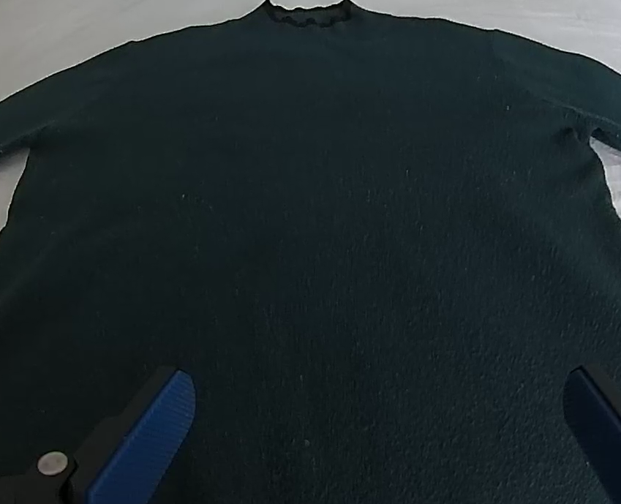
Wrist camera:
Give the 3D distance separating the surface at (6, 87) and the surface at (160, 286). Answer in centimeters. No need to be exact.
about 38 centimeters
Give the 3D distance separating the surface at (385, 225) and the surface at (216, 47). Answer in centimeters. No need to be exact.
about 25 centimeters
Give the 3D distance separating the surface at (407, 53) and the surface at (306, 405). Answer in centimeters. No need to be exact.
about 30 centimeters
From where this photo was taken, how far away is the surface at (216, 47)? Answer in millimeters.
about 376 millimeters
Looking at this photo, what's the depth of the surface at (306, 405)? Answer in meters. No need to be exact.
about 0.19 meters
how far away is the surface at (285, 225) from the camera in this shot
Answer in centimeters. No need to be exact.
about 25 centimeters
